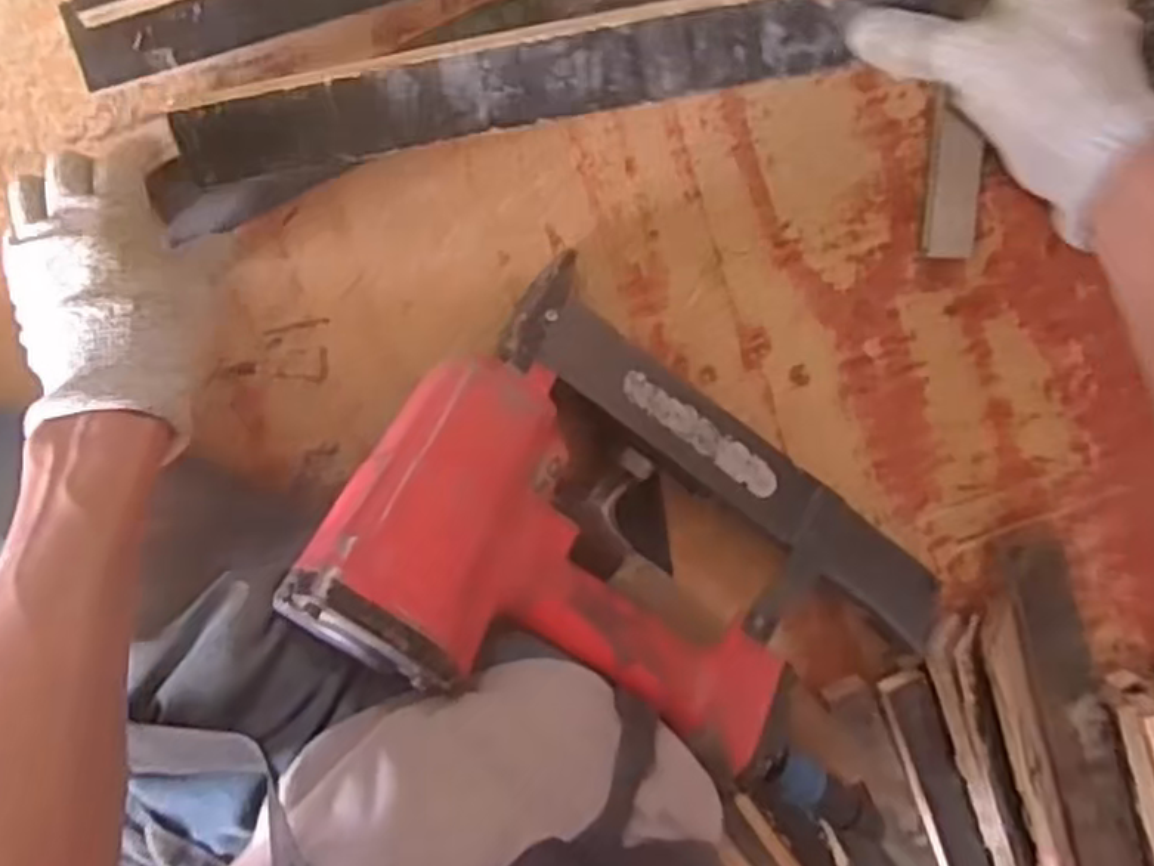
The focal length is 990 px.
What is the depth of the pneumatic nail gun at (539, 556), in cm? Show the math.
Endpoints: (381, 436), (856, 779)
Actual span ≈ 30.9 cm
Apparent span = √((856 - 381)² + (779 - 436)²) = 586 px
Distance = focal length · actual span / apparent span = 990 · 30.9 / 586 = 52.2 cm
